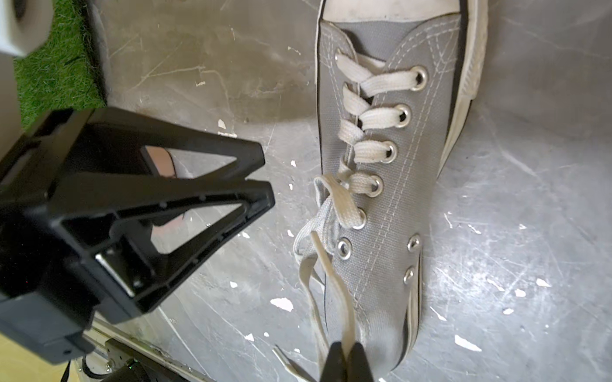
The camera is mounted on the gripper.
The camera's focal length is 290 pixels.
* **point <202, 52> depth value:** 265 mm
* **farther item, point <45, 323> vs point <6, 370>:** Point <6, 370>
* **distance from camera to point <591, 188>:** 128 mm
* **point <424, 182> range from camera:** 136 mm
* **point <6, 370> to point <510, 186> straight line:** 873 mm
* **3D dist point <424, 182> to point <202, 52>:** 221 mm
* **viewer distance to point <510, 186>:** 148 mm
